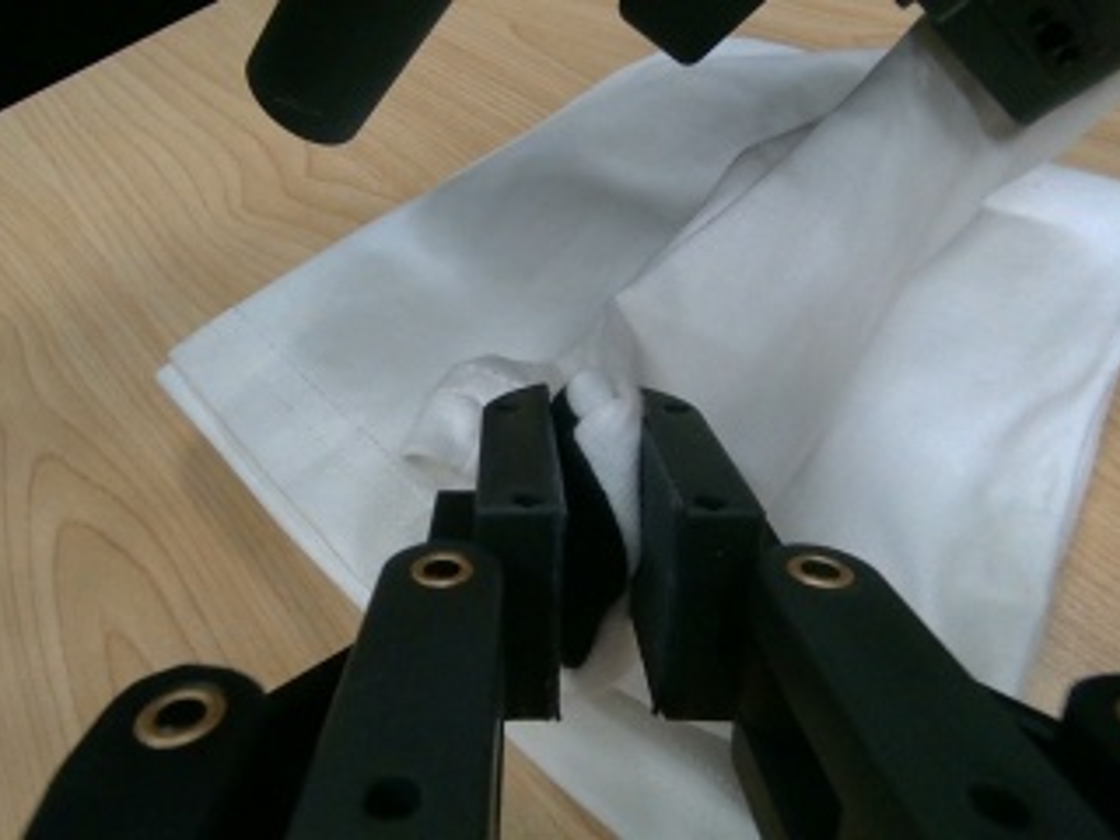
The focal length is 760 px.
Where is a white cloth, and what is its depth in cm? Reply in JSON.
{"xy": [757, 218], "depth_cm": 13.2}
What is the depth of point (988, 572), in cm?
13.1
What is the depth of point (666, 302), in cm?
12.4
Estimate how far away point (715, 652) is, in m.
0.078
